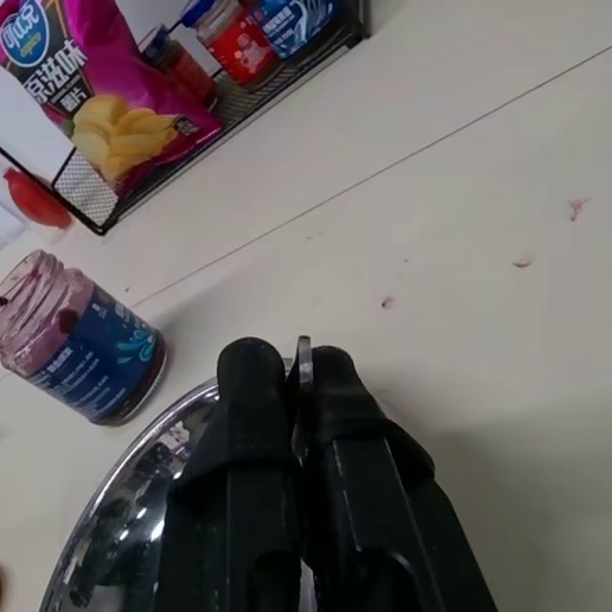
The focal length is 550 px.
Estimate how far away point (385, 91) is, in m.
0.29
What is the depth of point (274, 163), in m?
0.34
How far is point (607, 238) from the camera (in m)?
0.14
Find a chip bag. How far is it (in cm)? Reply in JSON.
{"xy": [71, 52], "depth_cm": 41.6}
